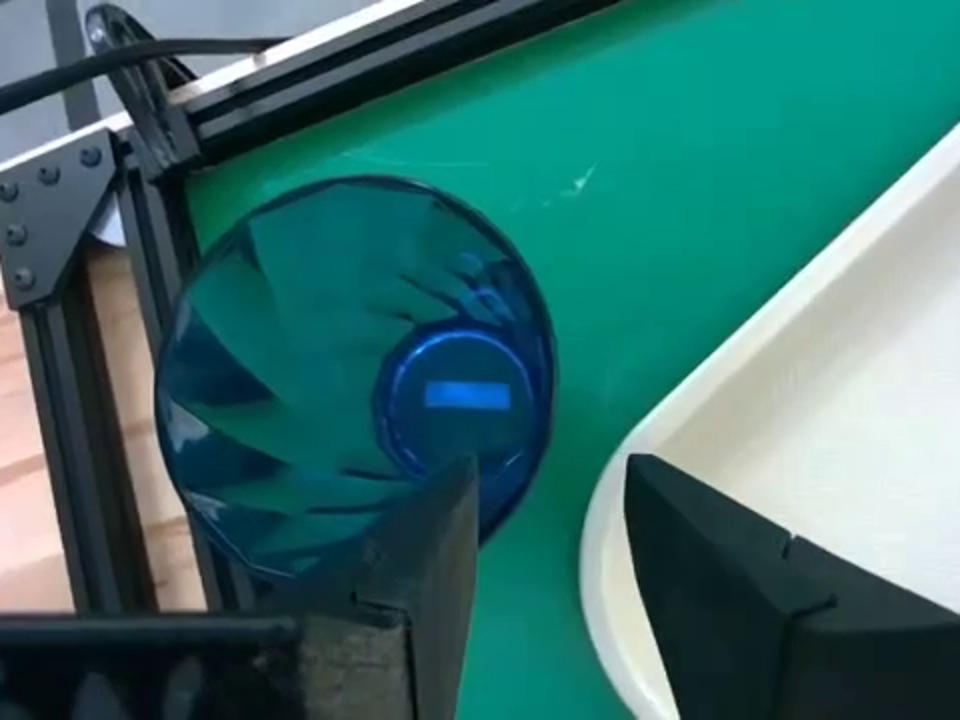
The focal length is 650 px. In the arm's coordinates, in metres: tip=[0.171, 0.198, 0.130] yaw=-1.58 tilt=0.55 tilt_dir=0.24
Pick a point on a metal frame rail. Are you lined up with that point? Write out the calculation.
Metal frame rail: pixel (71, 401)
Spot straight below the gripper: (577, 483)
Error right in the picture ≈ -0.195 m
Error up in the picture ≈ 0.031 m
Picture right, in the arm's axes = (cos(yaw), sin(yaw)) = (cos(-1.58), sin(-1.58)) = (-0.009, -1.000)
Picture up, in the arm's axes = (-sin(yaw), cos(yaw)) = (1.000, -0.009)
Move = error right × picture right + error up × picture up = -0.195 × (-0.009, -1.000) + 0.031 × (1.000, -0.009) = (0.033, 0.195) m
Goal = tip + move = (0.171, 0.198) + (0.033, 0.195) = (0.204, 0.393) m
Distance to move = √(0.033² + 0.195²) = 0.198 m
Lined up (within 0.02 m)? 0.198 ≥ 0.02, so no
